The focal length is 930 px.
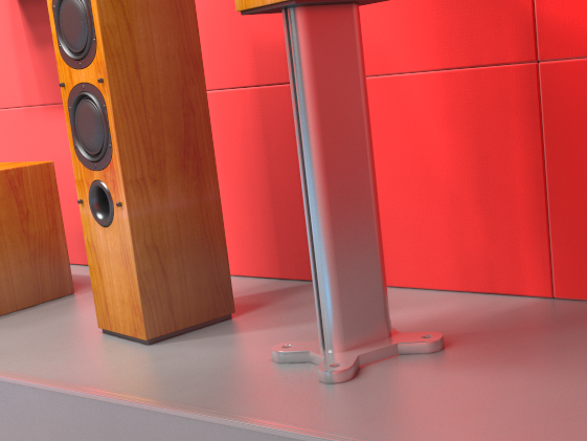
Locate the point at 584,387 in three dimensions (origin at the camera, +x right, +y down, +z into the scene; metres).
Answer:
(0.46, 0.26, 1.42)

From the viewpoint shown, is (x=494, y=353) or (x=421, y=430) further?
(x=494, y=353)

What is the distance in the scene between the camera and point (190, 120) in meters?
2.00

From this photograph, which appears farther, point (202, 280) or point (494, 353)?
point (202, 280)

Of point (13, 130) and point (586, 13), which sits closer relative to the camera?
point (586, 13)

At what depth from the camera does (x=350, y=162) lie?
1.66 m

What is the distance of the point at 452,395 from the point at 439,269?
2.22ft

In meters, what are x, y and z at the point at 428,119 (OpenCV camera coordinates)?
(0.30, -0.22, 2.05)

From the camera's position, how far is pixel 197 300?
2037mm

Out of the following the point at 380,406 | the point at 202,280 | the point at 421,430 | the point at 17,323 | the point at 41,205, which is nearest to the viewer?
the point at 421,430

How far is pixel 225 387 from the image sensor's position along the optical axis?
1644mm

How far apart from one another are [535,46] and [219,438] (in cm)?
100

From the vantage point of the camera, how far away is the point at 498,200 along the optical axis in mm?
1977

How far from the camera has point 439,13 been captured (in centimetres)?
198

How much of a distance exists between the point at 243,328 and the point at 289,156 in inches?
20.4

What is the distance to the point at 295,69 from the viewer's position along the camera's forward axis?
1.61 meters

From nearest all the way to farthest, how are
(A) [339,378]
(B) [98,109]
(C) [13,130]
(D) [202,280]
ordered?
(A) [339,378], (B) [98,109], (D) [202,280], (C) [13,130]

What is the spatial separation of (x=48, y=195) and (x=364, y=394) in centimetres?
129

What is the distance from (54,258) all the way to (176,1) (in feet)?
2.85

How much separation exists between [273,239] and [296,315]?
15.9 inches

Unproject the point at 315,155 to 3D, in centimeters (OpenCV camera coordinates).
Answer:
(4, -11, 163)

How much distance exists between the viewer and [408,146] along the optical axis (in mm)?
2100

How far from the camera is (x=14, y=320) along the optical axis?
2.35 meters
